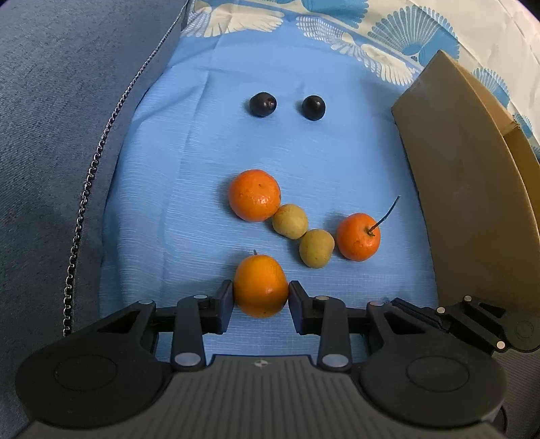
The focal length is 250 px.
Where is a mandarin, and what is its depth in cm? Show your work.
Position in the image: (260, 286)
Endpoints: (259, 255), (262, 318)
Size in pixels = sqrt((262 - 259)^2 + (318 - 255)^2) = 63 px
Physical size ≈ 3.8 cm
Distance = focal length * physical size / size in pixels = 250 * 3.8 / 63 = 15.1 cm
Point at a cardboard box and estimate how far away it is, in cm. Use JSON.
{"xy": [465, 189], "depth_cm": 19.4}
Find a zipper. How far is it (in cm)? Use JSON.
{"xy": [87, 185], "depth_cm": 13.6}
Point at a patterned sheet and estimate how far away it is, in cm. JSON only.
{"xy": [371, 30], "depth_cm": 36.1}
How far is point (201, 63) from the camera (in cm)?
25.0
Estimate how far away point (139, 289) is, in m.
0.131
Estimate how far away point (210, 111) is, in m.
0.226
